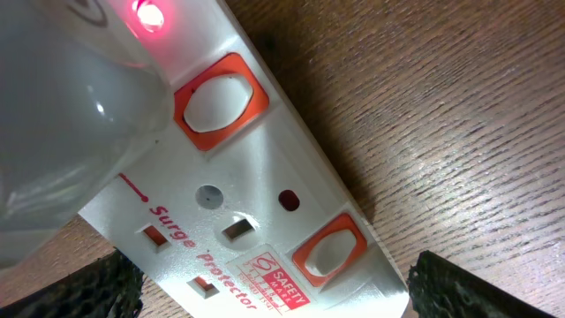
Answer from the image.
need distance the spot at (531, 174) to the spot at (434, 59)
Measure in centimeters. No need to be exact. Around 6 cm, point to point.
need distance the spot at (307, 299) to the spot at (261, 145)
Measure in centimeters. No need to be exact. Around 5 cm, point to point.
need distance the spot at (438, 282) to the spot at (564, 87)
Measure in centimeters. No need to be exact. Around 7 cm, point to point.
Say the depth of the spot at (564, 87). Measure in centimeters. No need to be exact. 9 cm or so.
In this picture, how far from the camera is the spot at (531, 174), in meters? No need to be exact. Around 0.10 m.
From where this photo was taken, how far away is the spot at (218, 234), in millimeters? About 81 mm.
